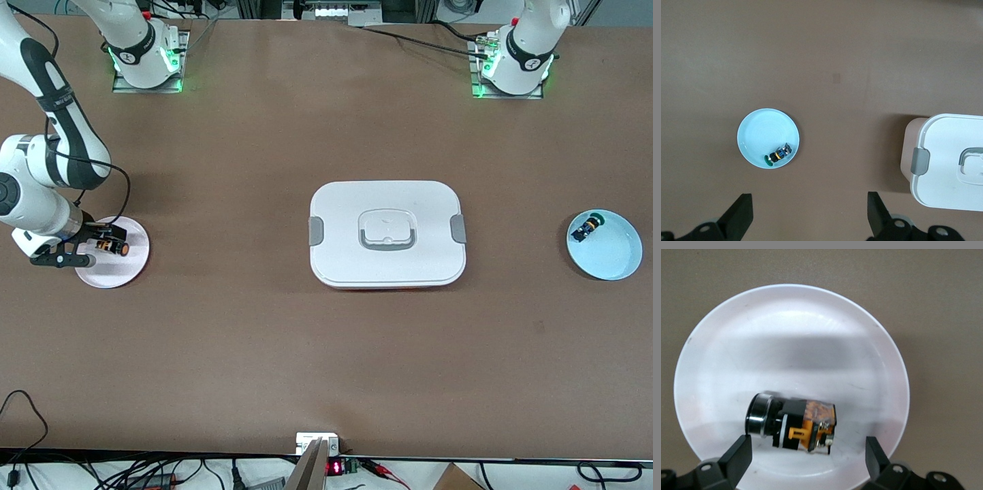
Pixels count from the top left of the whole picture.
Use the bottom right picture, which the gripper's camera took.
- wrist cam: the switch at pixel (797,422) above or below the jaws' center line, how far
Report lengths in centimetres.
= 2.4 up
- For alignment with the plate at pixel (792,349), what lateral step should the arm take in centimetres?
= 1.5 left
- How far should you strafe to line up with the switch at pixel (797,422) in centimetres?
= 0.8 left
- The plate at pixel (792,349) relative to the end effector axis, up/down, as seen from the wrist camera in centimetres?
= 7.6 up
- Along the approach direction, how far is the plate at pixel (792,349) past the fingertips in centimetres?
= 0.7
